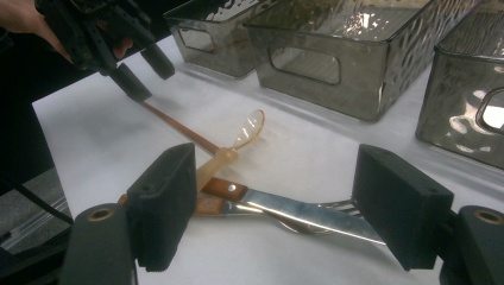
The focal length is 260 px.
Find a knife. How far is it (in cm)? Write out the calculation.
Position in the image: (326, 219)
Opposite edges: (292, 219), (297, 200)
Size in pixels = sqrt((297 - 292)^2 + (219 - 200)^2) = 20 px
True size: about 1.3 cm
Depth = focal length * true size / size in pixels = 260 * 1.3 / 20 = 16.9 cm
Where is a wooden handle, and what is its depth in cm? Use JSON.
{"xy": [222, 188], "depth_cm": 20.0}
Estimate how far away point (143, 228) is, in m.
0.066
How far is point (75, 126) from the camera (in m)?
0.355
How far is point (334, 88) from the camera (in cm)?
23.3
